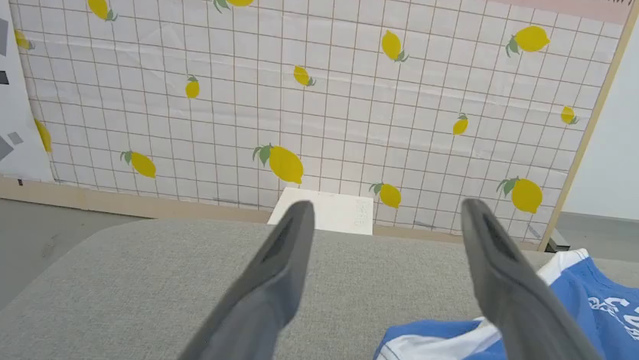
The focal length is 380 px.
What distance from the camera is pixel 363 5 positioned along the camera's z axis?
0.747 metres

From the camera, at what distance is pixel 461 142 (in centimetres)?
84.0

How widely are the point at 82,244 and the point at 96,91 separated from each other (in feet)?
2.037

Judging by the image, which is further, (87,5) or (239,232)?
(87,5)

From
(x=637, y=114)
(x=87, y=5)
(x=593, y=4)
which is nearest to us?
(x=593, y=4)

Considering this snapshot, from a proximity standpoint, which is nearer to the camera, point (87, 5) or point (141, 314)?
point (141, 314)

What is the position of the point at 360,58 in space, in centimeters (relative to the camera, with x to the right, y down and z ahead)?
(8.6, -25.7, 79.2)

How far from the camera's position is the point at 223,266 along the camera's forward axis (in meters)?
0.358

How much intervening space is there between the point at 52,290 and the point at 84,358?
0.092 metres

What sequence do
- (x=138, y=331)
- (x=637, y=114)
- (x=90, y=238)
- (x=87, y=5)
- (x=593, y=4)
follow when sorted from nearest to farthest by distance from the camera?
(x=138, y=331)
(x=90, y=238)
(x=593, y=4)
(x=87, y=5)
(x=637, y=114)

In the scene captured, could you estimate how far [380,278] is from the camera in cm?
34.7

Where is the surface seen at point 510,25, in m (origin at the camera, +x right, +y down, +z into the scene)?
(0.385, -0.315, 0.721)

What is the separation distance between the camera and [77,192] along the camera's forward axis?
41.10 inches

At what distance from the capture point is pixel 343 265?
14.38 inches

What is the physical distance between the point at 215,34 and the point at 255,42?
0.082 metres

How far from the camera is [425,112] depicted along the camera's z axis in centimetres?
82.3

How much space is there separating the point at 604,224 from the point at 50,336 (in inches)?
52.77

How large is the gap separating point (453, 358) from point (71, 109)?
3.269 ft

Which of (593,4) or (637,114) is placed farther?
(637,114)

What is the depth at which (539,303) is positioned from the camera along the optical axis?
8.4cm

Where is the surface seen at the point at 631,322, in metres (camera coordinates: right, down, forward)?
(0.259, 0.119, 0.276)

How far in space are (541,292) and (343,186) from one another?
84.6 centimetres

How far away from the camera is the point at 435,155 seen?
86.3 cm
